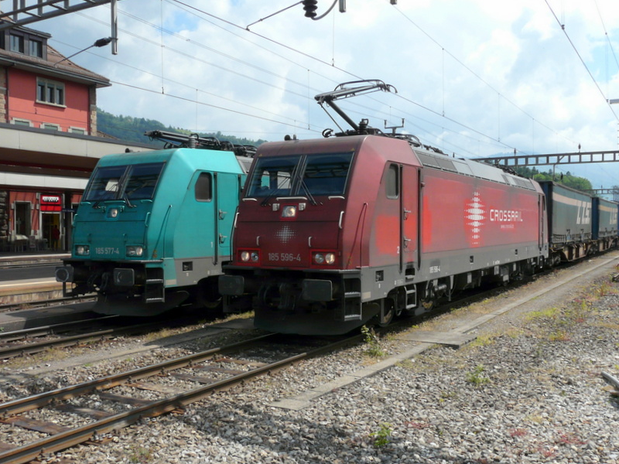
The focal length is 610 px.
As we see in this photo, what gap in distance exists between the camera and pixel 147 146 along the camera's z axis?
27502 millimetres

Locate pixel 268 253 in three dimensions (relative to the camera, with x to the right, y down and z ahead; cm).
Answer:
(-66, 34, 969)

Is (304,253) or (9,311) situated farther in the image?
(9,311)

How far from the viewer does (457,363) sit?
8618 mm

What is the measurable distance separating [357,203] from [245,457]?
474cm

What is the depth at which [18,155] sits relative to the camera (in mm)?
26256

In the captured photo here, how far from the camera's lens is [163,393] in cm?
715

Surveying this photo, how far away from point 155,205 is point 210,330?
8.13ft

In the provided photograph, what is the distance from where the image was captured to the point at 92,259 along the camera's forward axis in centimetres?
1133

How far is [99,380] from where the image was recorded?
7.24m

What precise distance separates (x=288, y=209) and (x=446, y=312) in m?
5.47

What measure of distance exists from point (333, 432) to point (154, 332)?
6249 mm

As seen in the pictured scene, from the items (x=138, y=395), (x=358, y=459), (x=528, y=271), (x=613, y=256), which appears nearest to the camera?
(x=358, y=459)

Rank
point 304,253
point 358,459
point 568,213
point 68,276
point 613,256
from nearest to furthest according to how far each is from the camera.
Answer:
1. point 358,459
2. point 304,253
3. point 68,276
4. point 568,213
5. point 613,256

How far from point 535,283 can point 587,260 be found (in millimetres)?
15100

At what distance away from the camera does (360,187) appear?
9201 millimetres

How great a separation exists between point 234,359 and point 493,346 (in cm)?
412

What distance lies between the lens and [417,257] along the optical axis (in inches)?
426

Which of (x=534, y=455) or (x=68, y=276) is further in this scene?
(x=68, y=276)

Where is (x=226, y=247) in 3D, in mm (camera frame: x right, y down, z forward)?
(-1664, 304, 12234)

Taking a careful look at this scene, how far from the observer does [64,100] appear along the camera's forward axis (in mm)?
39620

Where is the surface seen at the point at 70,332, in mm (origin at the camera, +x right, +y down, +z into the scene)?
(-4414, 1855, 11286)
